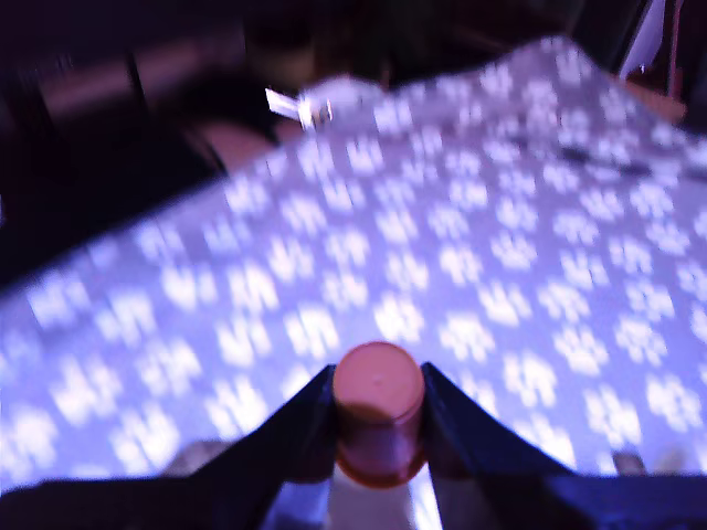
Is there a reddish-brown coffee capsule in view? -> yep
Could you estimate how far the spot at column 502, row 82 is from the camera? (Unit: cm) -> approximately 48.5 cm
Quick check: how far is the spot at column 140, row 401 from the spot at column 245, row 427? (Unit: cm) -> approximately 6.0 cm
